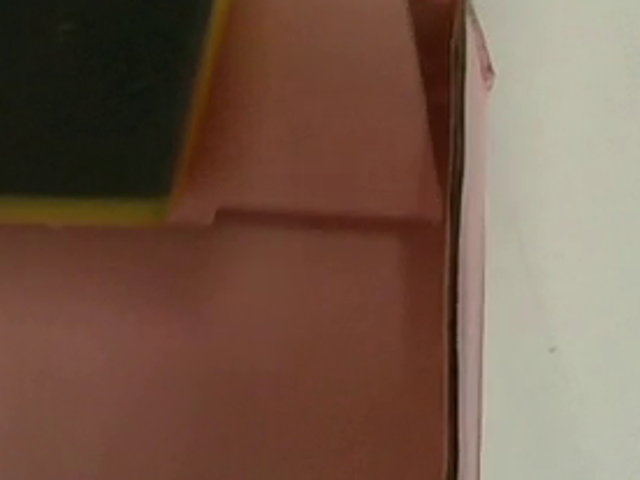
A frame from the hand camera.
**Give me the range from the camera to the point at (576,5).**
30.7 cm.

**What distance is the point at (578,304) from the camera at?**
29.1 cm.

**Tell me how far into the scene the point at (518,179) sits, measured from the camera.**
27.4 cm.

**how far away is the point at (488,233) from the camera in this shot**
26.2 cm.

**How far is it from the point at (518,179) over to the point at (624,103)?**
8.0 cm.

**which is nearer, the point at (624,103) or the point at (492,453)**
The point at (492,453).

**Along the viewing direction, how far away is the point at (550,112)?**
29.0 cm.

